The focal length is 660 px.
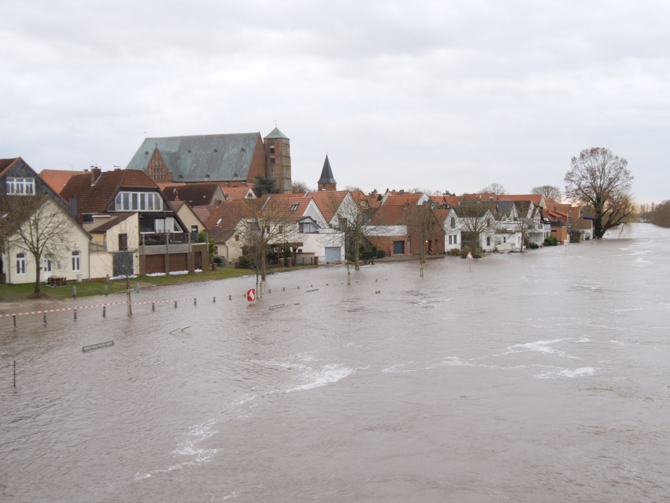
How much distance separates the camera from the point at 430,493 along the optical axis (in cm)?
1251

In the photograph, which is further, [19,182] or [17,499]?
[19,182]

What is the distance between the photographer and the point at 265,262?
163 ft

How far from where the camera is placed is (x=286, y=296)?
39.2m

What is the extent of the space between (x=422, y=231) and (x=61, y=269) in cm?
3120

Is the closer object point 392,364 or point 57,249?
point 392,364

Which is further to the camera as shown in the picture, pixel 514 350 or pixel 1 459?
pixel 514 350

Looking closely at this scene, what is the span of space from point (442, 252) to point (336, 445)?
62056 mm

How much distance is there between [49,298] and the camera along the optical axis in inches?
1452

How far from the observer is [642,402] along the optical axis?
1716 cm

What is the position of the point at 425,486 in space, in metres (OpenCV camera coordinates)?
(1.77, 4.57, 12.79)

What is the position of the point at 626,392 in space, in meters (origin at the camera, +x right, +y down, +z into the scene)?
(8.03, 3.89, 17.91)

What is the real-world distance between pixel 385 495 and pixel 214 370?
34.2ft

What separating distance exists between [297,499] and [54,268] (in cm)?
3453

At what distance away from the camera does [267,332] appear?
2768cm

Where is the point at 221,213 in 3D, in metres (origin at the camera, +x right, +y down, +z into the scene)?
(-10.95, -3.65, 64.03)

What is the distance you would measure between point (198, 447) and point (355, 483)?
399 centimetres

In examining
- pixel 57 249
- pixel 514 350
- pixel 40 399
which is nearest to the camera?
pixel 40 399

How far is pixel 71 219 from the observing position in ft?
140

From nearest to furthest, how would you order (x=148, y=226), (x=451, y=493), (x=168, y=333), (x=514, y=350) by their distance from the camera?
(x=451, y=493) → (x=514, y=350) → (x=168, y=333) → (x=148, y=226)

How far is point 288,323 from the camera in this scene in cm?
2964

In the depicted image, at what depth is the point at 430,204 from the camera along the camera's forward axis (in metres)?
74.5

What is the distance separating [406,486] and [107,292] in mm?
31055
